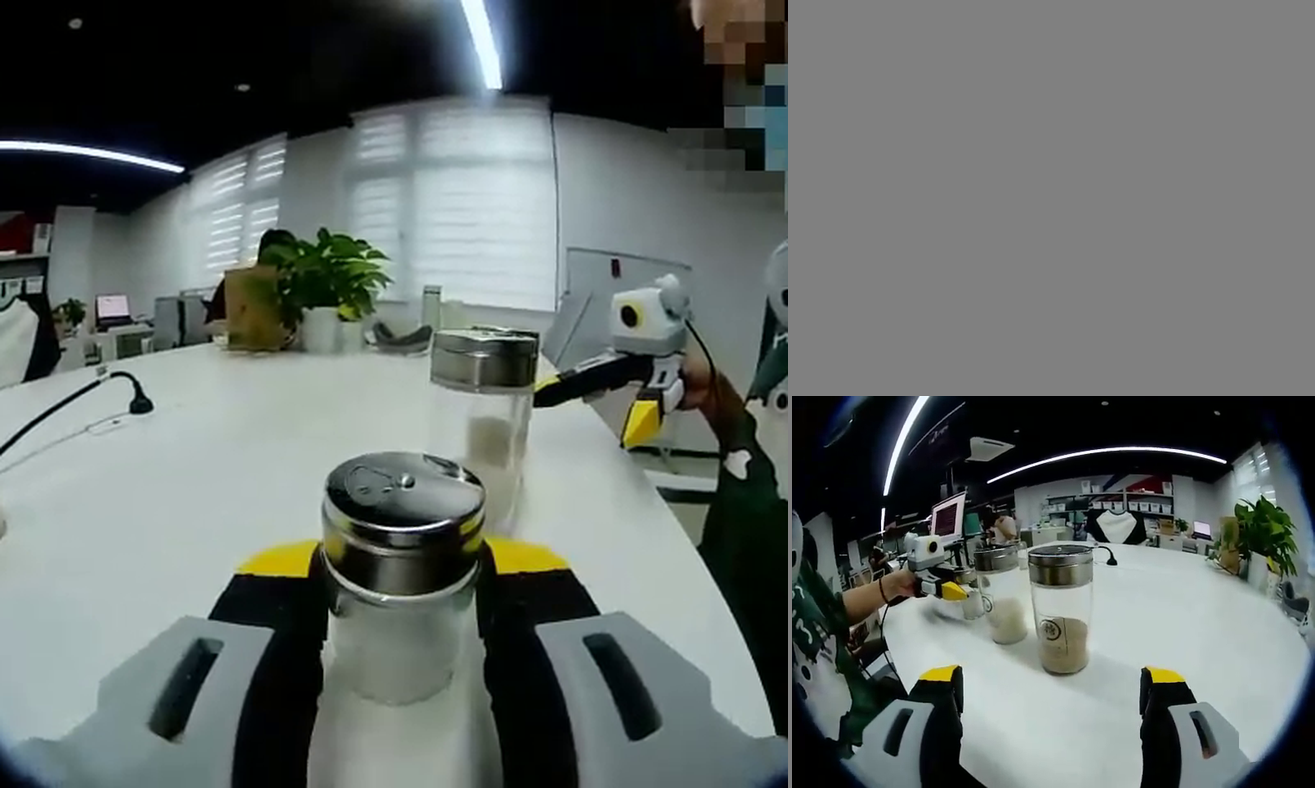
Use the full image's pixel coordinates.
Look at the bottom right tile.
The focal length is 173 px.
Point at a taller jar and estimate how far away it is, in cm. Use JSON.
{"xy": [1060, 608], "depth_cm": 13.1}
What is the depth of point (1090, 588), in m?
0.137
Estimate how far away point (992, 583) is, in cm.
18.2
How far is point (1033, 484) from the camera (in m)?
5.195
